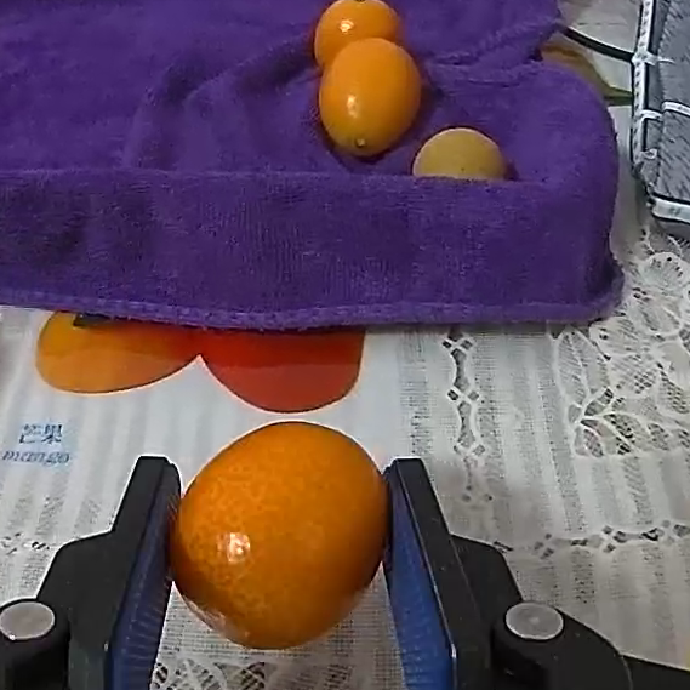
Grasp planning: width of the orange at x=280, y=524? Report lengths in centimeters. 2.9 centimetres
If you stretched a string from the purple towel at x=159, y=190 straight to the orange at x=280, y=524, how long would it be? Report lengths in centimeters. 9.6 centimetres
